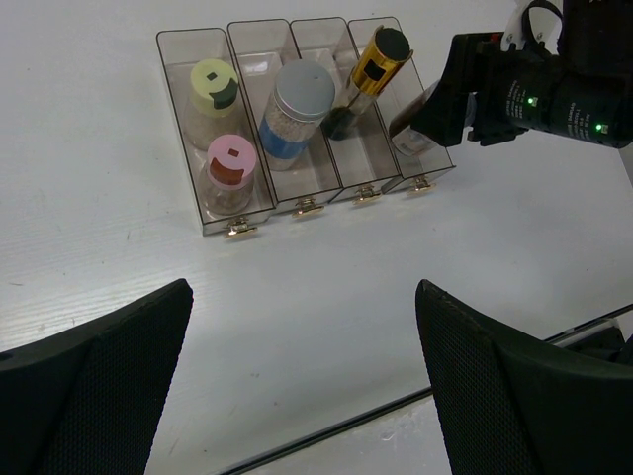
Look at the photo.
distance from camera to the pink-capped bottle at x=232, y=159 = 37.2 cm
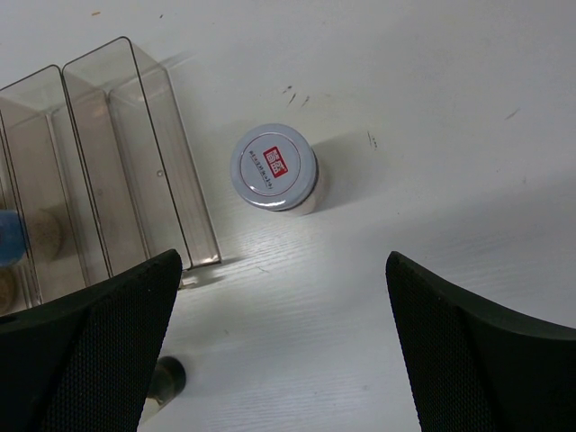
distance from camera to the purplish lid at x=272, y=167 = 24.8 cm
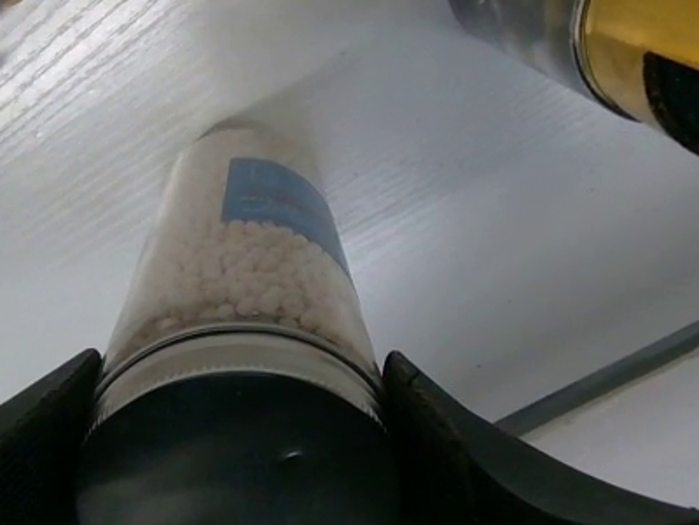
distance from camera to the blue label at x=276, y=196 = 17.7 cm
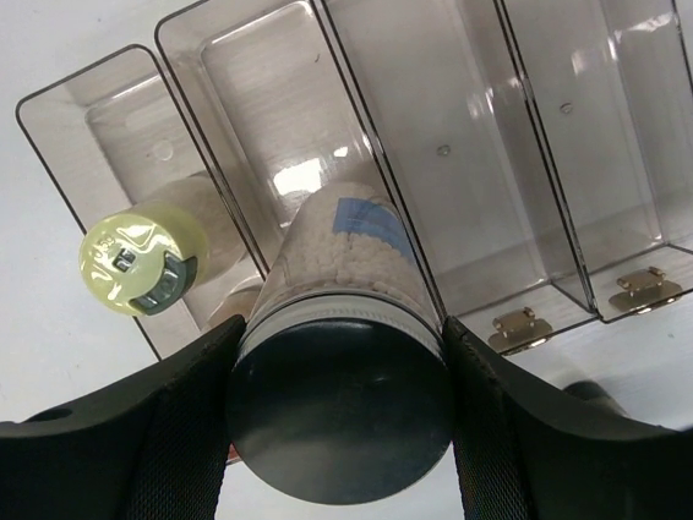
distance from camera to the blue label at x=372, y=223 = 17.5 cm
